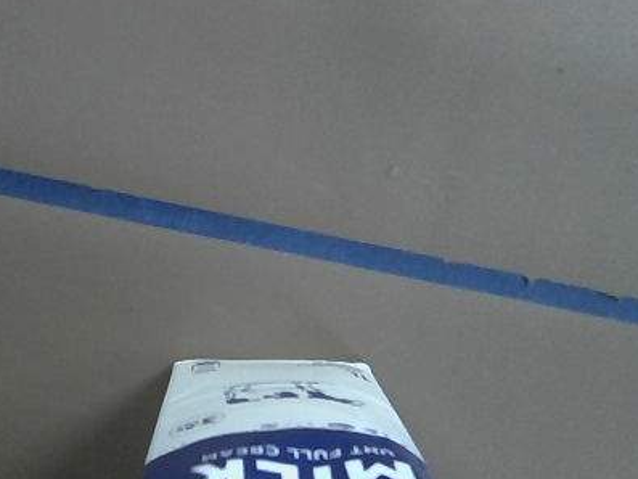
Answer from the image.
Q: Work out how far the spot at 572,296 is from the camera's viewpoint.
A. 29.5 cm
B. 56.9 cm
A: A
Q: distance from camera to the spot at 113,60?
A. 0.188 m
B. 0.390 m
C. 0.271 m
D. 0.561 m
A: C
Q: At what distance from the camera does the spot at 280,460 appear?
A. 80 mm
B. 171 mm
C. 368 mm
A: B
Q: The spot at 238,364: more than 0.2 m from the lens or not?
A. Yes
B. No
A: A
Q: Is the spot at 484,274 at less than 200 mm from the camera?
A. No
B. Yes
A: A
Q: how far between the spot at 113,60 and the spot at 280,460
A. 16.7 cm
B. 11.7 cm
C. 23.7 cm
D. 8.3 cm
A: A
